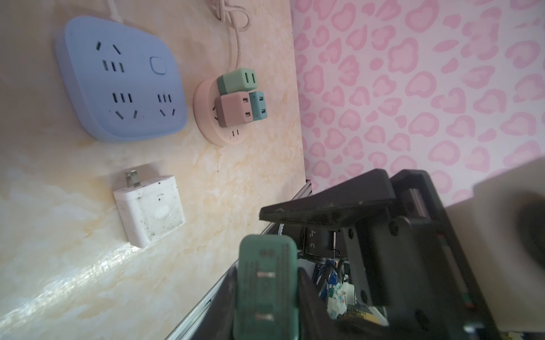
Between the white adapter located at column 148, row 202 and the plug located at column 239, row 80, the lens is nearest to the white adapter.
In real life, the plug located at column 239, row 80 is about 5.8 cm long.
